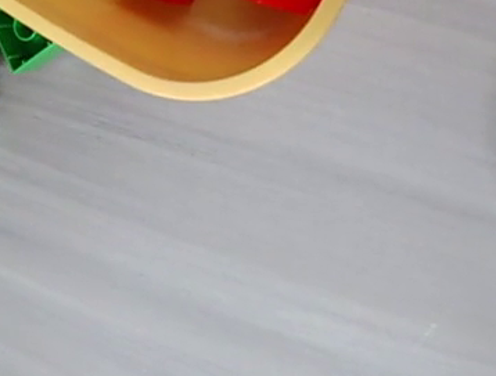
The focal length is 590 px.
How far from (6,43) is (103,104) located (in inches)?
2.05

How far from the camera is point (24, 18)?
0.591 ft

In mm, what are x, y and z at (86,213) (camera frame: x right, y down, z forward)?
(-77, 12, 272)

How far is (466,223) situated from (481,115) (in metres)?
0.04

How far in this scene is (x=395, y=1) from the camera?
211mm

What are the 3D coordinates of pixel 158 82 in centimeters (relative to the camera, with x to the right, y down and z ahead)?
(-2.7, -3.2, 17.4)

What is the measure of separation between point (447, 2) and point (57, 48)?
16.3 centimetres

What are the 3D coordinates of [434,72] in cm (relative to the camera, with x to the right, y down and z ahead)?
(7.2, -4.4, 21.4)

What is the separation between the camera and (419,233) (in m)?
0.23

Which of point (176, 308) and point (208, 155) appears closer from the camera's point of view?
point (208, 155)

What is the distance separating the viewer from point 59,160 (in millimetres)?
268

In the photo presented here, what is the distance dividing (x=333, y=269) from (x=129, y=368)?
0.12 m

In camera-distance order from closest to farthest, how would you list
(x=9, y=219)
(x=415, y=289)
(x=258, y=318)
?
(x=415, y=289) → (x=258, y=318) → (x=9, y=219)

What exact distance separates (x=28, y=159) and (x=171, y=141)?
7.8 cm

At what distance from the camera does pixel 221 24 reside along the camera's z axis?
0.740ft

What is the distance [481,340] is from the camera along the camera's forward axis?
0.780ft

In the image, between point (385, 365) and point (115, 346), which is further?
point (115, 346)

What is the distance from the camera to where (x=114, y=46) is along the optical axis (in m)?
0.18

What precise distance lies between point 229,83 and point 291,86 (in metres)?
0.07

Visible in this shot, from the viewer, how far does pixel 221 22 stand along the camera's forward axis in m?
0.23

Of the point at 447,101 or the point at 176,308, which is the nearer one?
the point at 447,101

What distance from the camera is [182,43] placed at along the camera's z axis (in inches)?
8.37

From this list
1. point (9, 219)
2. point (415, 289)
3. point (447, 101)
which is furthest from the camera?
point (9, 219)
